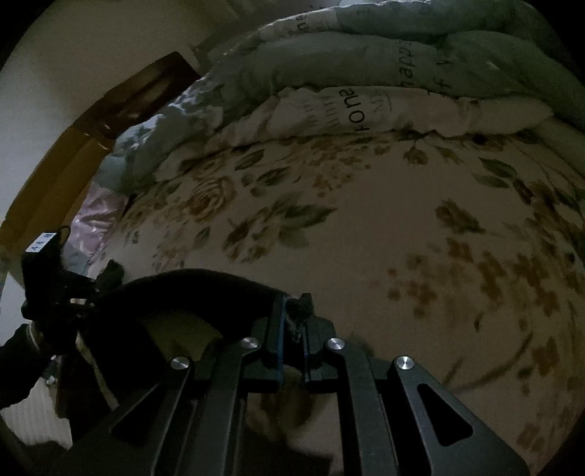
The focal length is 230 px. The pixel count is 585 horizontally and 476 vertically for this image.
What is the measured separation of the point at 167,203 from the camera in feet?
1.819

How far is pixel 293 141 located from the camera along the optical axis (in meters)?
0.437

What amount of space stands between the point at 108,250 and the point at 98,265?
0.068 meters

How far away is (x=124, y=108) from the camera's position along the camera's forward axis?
0.933 metres

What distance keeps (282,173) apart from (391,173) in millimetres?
188

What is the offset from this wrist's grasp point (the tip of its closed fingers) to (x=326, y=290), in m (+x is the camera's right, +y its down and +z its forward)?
(0.035, 0.012, 0.093)

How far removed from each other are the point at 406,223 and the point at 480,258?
94 mm

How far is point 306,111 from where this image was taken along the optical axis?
0.372 m

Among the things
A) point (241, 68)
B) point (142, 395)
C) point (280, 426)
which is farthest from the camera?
point (241, 68)

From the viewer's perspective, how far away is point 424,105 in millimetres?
269

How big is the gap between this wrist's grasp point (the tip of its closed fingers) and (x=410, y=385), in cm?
8.4

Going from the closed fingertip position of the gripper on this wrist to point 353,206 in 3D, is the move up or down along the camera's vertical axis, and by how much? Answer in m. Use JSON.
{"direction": "up", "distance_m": 0.081}

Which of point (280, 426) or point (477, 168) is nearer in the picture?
point (280, 426)

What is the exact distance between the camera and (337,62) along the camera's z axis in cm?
29.3

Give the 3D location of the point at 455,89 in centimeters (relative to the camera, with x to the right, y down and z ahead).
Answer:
(26.6, -24.6, 22.5)

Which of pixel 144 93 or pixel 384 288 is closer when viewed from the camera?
pixel 384 288

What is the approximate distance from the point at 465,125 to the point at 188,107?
0.655 meters

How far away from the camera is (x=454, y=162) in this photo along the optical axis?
0.240m

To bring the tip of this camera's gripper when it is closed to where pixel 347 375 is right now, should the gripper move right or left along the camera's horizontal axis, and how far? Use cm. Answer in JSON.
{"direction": "right", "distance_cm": 1.8}

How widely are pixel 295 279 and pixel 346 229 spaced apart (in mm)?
82

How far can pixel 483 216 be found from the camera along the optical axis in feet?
0.597

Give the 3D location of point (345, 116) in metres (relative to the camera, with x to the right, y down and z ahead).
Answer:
(0.096, -0.221, 0.345)

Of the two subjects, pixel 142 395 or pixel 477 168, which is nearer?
pixel 142 395

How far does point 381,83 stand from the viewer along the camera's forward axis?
0.286 meters

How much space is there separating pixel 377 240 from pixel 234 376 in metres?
0.208

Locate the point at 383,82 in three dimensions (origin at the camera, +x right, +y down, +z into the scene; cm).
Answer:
(15.5, -26.7, 28.4)

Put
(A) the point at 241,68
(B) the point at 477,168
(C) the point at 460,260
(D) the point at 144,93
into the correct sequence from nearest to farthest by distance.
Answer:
(C) the point at 460,260
(B) the point at 477,168
(A) the point at 241,68
(D) the point at 144,93
